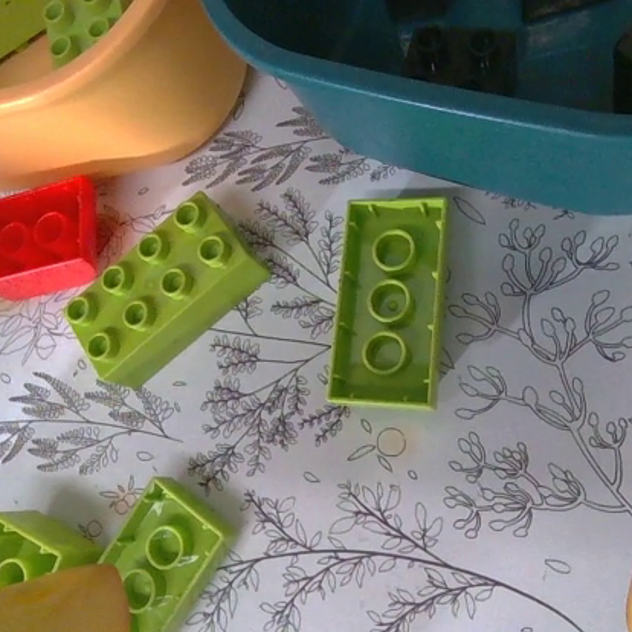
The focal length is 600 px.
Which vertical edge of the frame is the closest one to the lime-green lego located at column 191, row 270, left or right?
left
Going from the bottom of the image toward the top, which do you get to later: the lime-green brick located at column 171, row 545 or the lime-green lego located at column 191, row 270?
the lime-green lego
